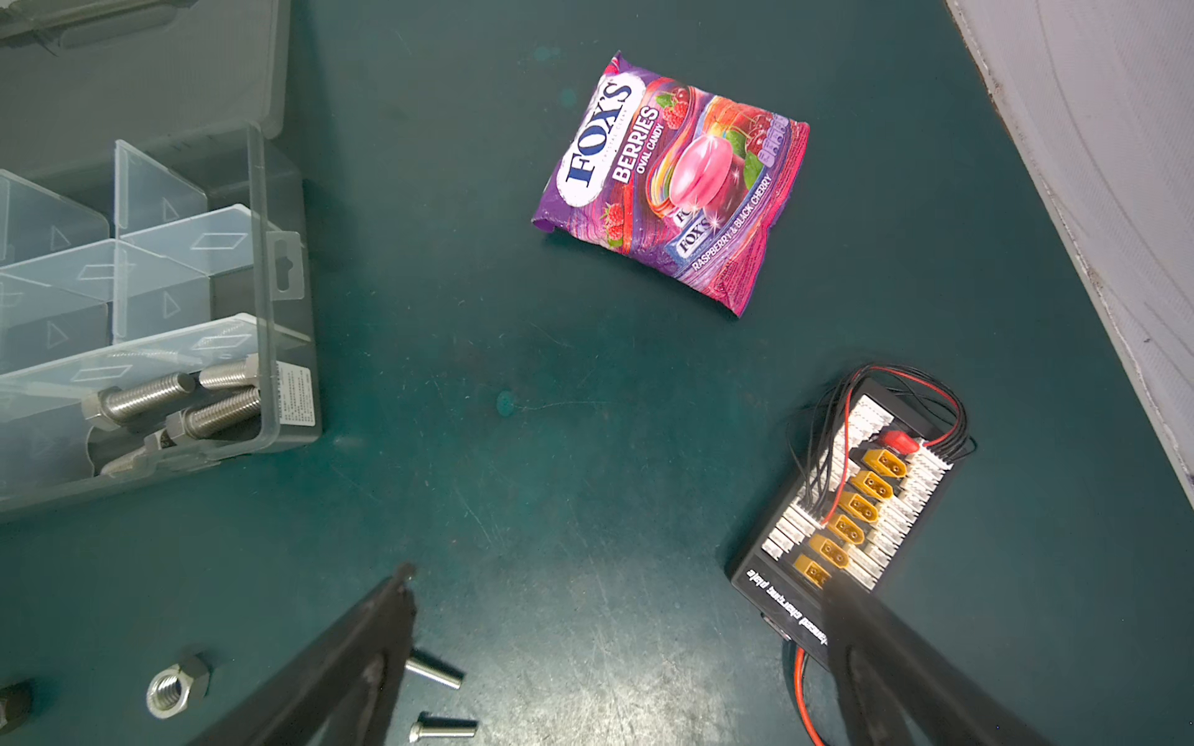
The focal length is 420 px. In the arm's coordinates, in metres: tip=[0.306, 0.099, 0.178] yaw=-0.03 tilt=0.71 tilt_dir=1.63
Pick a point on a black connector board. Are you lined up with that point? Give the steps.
Black connector board: pixel (802, 547)
Spot straight below the gripper: (633, 518)
Gap right in the picture ≈ 0.093 m
Gap up in the picture ≈ -0.013 m
Picture right, in the arm's axes = (cos(yaw), sin(yaw)) = (cos(-0.03), sin(-0.03)) = (1.000, -0.030)
Picture up, in the arm's axes = (-sin(yaw), cos(yaw)) = (0.030, 1.000)
Move = gap right × picture right + gap up × picture up = 0.093 × (1.000, -0.030) + (-0.013) × (0.030, 1.000) = (0.093, -0.016) m
New position = tip + move = (0.306, 0.099) + (0.093, -0.016) = (0.399, 0.083) m
Distance to move = √(0.093² + (-0.016)²) = 0.094 m
Lined up (within 0.02 m)? 0.094 ≥ 0.02, so no
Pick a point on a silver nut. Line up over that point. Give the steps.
Silver nut: pixel (176, 690)
Spot straight below the gripper: (633, 518)
Gap right in the picture ≈ -0.262 m
Gap up in the picture ≈ -0.086 m
Picture right, in the arm's axes = (cos(yaw), sin(yaw)) = (cos(-0.03), sin(-0.03)) = (1.000, -0.030)
Picture up, in the arm's axes = (-sin(yaw), cos(yaw)) = (0.030, 1.000)
Move = gap right × picture right + gap up × picture up = -0.262 × (1.000, -0.030) + (-0.086) × (0.030, 1.000) = (-0.265, -0.078) m
New position = tip + move = (0.306, 0.099) + (-0.265, -0.078) = (0.041, 0.021) m
Distance to move = √((-0.265)² + (-0.078)²) = 0.276 m
Lined up before the move (within 0.02 m)? 0.276 ≥ 0.02, so no
